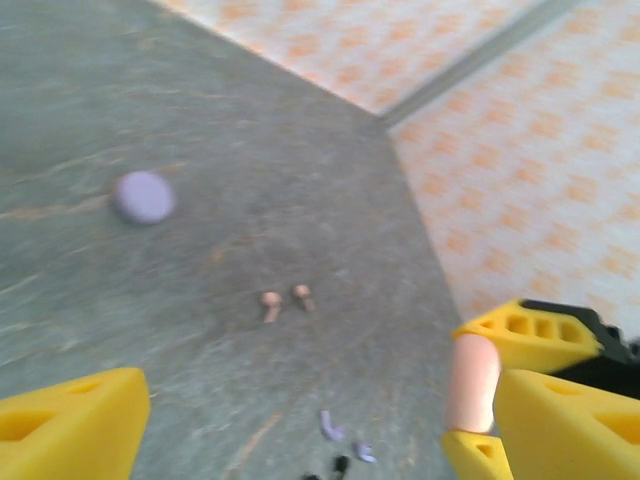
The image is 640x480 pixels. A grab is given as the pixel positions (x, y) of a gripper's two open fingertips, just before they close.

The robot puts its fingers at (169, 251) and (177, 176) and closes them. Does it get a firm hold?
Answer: No

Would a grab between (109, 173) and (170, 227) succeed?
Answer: Yes

